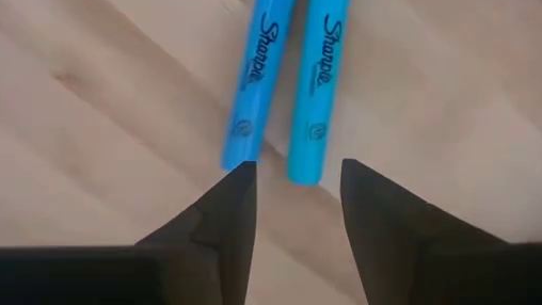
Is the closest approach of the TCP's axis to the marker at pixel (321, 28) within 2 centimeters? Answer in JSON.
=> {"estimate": false}
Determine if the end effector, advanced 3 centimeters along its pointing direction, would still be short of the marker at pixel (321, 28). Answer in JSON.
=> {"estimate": true}
